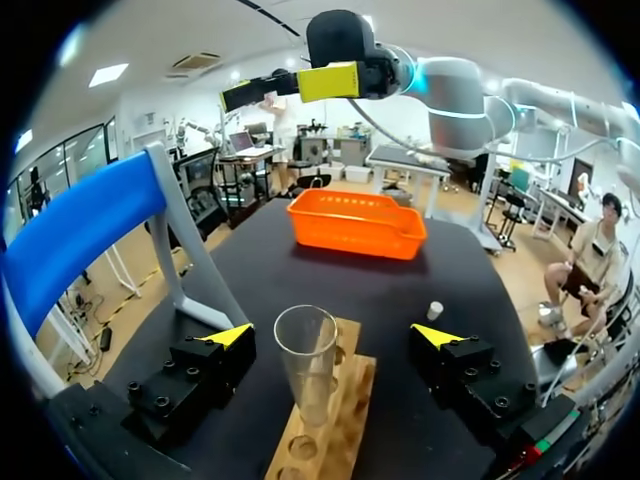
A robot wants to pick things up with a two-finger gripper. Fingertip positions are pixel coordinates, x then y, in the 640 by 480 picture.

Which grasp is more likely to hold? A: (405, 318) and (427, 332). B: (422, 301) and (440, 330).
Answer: B

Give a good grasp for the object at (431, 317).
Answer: [[421, 308], [443, 320]]

